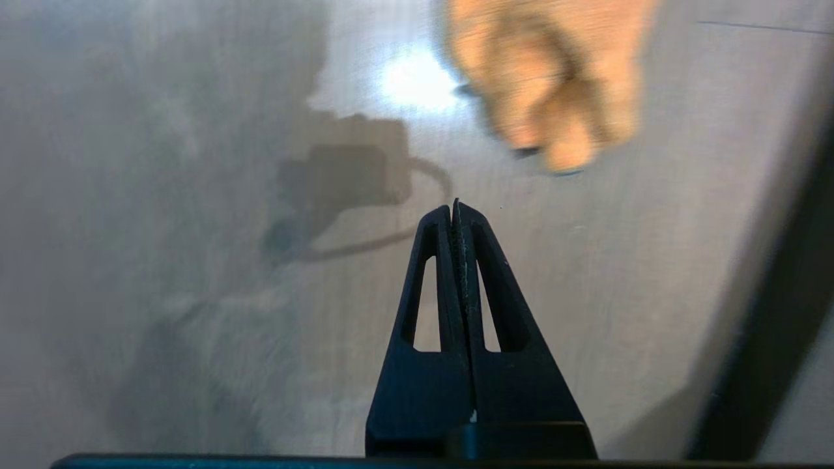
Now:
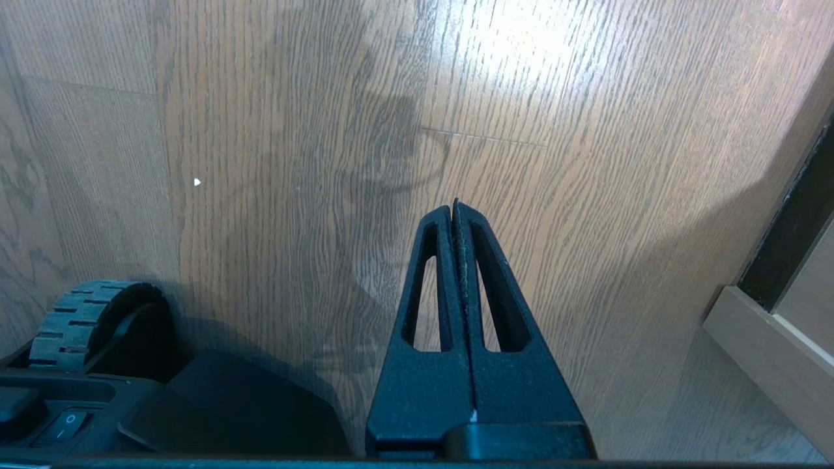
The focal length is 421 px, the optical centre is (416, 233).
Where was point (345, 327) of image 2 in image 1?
out of view
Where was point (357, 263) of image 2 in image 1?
out of view
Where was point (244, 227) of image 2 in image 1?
out of view
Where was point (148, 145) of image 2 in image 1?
out of view
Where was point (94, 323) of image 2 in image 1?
out of view
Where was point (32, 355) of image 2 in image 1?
out of view
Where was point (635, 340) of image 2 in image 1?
out of view
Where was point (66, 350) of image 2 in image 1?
out of view
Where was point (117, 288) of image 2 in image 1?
out of view
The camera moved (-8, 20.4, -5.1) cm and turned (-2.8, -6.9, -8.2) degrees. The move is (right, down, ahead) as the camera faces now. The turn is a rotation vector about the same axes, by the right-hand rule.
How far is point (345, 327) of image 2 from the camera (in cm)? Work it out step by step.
Same point in image 1: out of view, so can't triangulate
Estimated depth ≈ 51.1 cm
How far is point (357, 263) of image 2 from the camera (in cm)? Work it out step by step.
Same point in image 1: out of view, so can't triangulate
Estimated depth ≈ 47.4 cm
